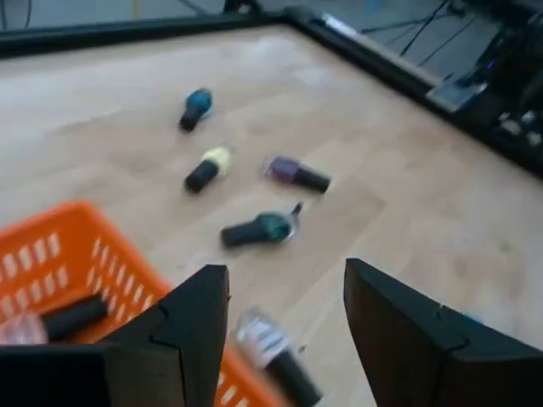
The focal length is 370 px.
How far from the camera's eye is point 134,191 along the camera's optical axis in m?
0.27

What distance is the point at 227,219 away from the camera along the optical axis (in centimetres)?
28.6

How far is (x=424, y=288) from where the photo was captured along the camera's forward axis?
30.5 centimetres

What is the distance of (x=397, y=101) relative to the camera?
58.0cm

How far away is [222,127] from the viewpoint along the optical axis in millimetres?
373

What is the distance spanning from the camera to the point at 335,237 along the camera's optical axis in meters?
0.31

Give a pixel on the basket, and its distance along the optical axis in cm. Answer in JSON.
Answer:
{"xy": [80, 237], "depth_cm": 18.6}

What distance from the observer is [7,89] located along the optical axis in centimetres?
30.8

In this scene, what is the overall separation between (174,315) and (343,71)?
589 millimetres

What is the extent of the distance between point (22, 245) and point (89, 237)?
31mm

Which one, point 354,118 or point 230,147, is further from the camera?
point 354,118

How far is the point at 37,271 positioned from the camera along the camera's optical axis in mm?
180

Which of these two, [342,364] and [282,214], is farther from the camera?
[282,214]

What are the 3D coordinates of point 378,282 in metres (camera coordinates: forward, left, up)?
(0.088, -0.025, -0.019)

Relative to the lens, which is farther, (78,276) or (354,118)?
(354,118)

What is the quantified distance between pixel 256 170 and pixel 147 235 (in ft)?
0.42

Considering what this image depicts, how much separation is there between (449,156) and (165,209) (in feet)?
1.28

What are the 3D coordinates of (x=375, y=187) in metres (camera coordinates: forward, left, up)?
(0.387, -0.107, 0.017)
